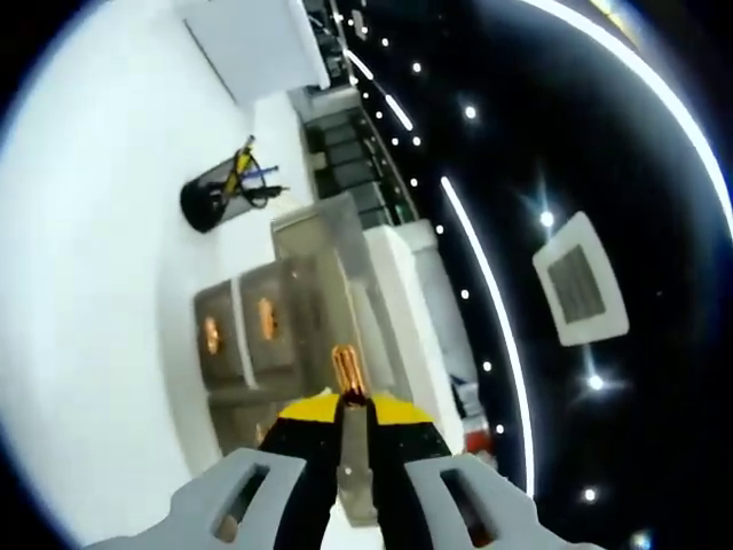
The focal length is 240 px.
Point (540, 156) sits 172.9 centimeters from the camera.
Point (436, 446) and point (471, 133) sit about 379.8 centimeters from each other.
Point (233, 350) lies at roughly 20.5 centimeters from the camera.
As far as I can tell, point (194, 445) is 15.3 centimeters from the camera.
Of point (306, 123) and point (436, 446), the one nearer the lens is point (436, 446).
